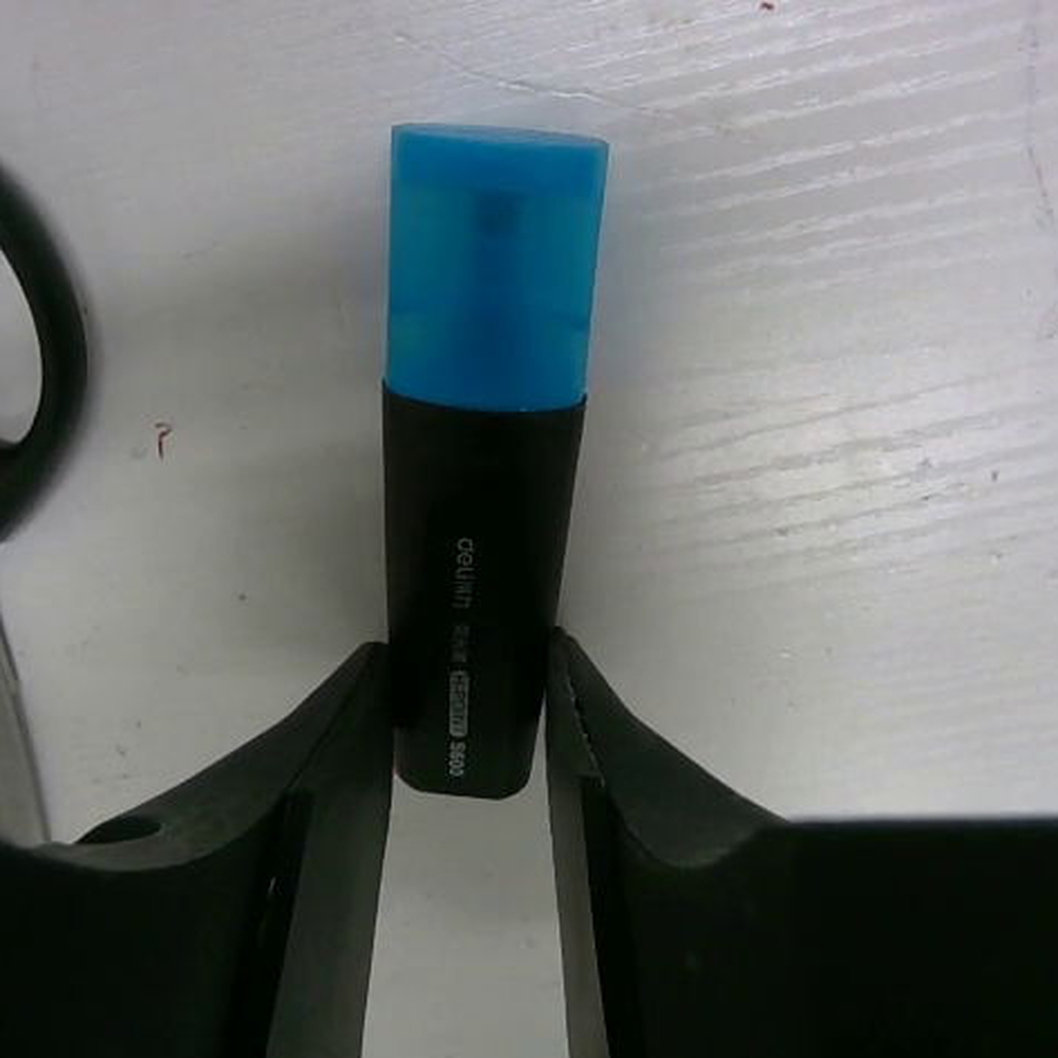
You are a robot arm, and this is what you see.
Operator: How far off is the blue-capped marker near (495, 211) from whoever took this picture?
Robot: Estimated at 103 mm.
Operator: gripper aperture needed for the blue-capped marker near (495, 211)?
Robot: My estimate is 26 mm.
